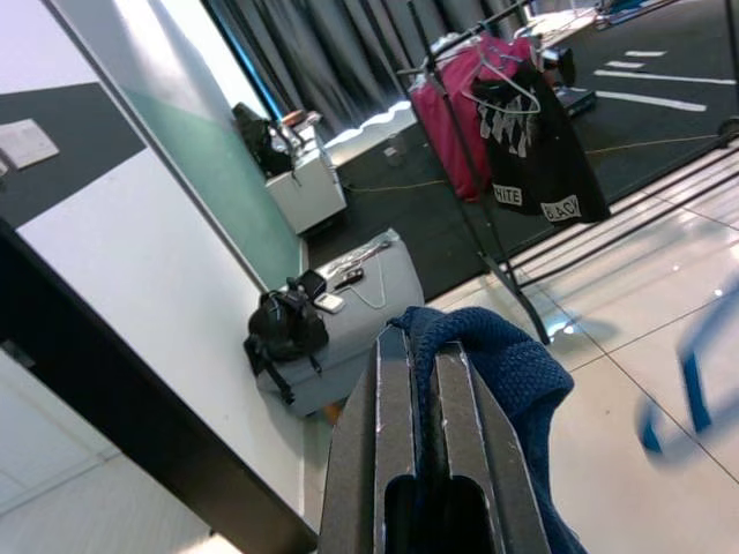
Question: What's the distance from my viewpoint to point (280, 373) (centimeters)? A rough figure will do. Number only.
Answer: 128

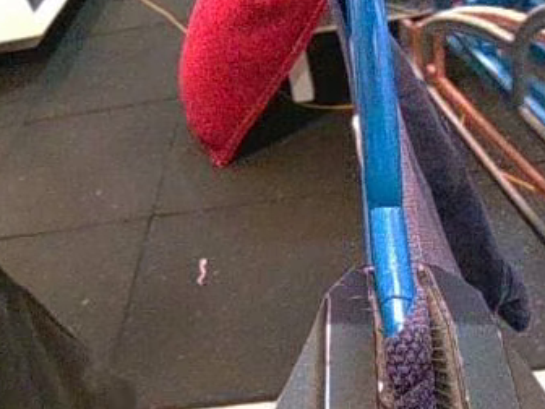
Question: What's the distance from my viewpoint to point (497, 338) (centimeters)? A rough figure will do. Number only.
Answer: 8

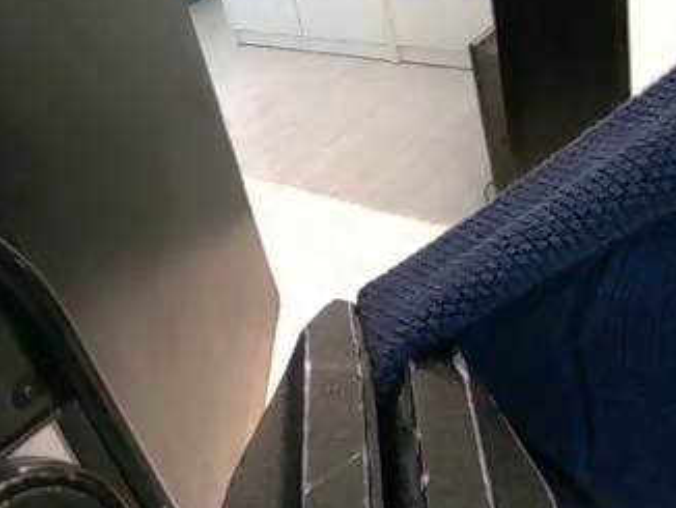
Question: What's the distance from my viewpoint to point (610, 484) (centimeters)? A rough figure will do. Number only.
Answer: 12

